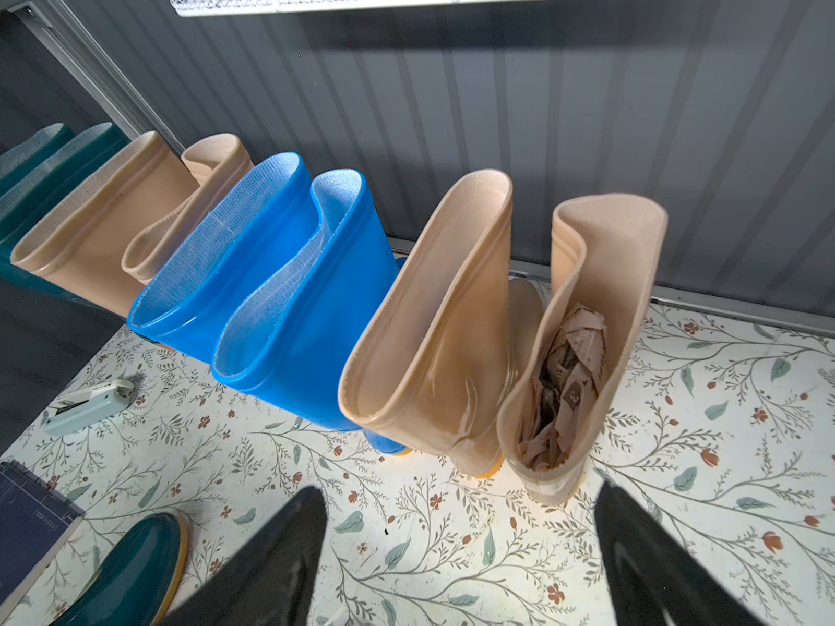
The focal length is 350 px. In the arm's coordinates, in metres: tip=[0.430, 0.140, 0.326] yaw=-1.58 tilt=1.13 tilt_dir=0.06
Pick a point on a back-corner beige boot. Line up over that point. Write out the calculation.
Back-corner beige boot: pixel (433, 366)
Going straight down, the gripper lands at: (511, 573)
Error right in the picture ≈ -0.027 m
Error up in the picture ≈ 0.074 m
Picture right, in the arm's axes = (cos(yaw), sin(yaw)) = (cos(-1.58), sin(-1.58)) = (-0.009, -1.000)
Picture up, in the arm's axes = (-sin(yaw), cos(yaw)) = (1.000, -0.009)
Move = error right × picture right + error up × picture up = -0.027 × (-0.009, -1.000) + 0.074 × (1.000, -0.009) = (0.074, 0.026) m
Goal = tip + move = (0.430, 0.140) + (0.074, 0.026) = (0.504, 0.166) m
Distance to move = √(0.074² + 0.026²) = 0.078 m
Lined up before moving (within 0.02 m)? 0.078 ≥ 0.02, so no
